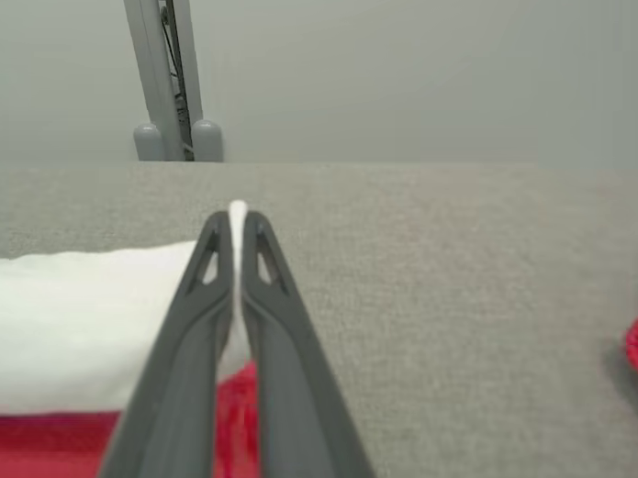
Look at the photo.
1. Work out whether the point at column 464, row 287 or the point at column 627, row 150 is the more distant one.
point at column 627, row 150
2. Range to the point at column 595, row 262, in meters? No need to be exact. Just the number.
0.23
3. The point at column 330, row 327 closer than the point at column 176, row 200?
Yes.
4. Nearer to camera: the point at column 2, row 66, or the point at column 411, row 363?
point at column 411, row 363
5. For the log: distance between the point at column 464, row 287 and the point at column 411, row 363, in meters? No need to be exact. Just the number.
0.05
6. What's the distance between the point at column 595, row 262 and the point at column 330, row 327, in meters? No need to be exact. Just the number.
0.13
